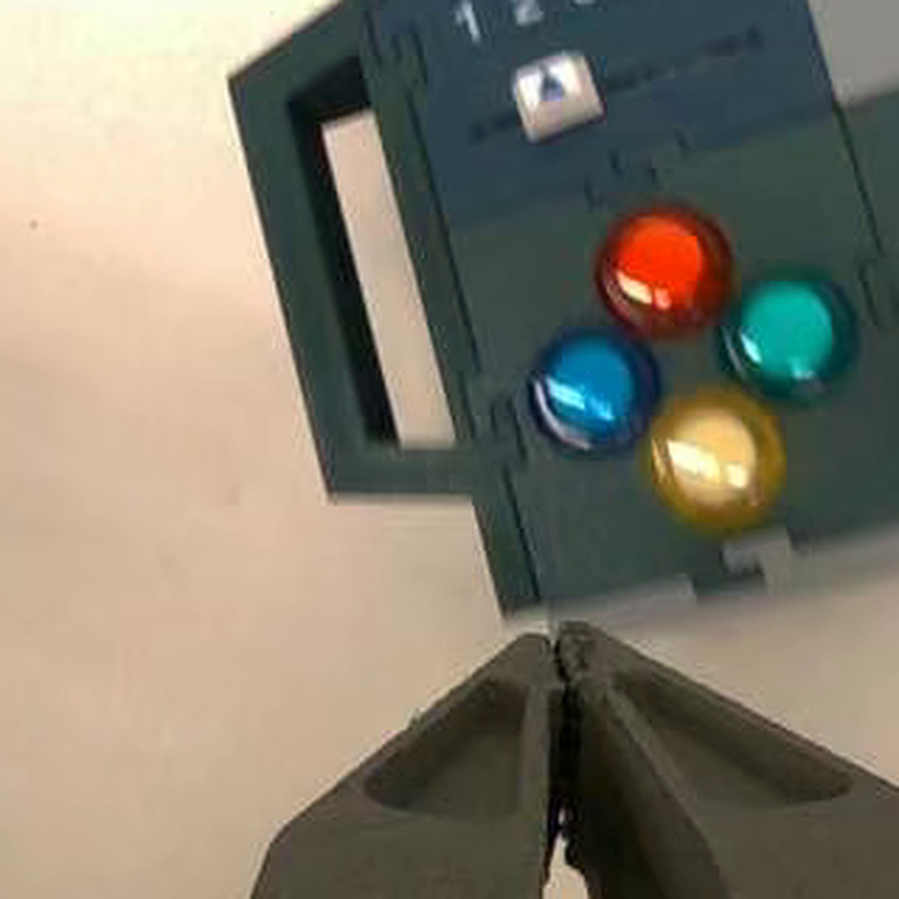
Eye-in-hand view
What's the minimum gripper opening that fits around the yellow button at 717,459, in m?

0.032 metres.

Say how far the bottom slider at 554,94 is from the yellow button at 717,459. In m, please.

0.094 metres.

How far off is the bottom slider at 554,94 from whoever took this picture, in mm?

281 millimetres.

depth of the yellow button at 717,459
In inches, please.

10.9 inches.

